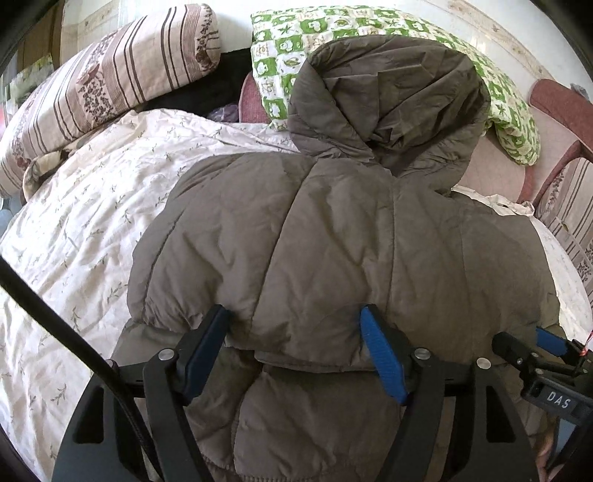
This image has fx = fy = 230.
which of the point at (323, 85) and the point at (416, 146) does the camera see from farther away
the point at (416, 146)
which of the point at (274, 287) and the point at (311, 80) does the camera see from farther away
the point at (311, 80)
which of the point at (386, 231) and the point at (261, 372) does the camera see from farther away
the point at (386, 231)
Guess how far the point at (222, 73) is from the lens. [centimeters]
37.2 cm
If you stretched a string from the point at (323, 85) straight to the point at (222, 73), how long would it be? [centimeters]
31.9 cm
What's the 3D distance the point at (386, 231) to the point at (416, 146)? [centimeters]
23.3 cm
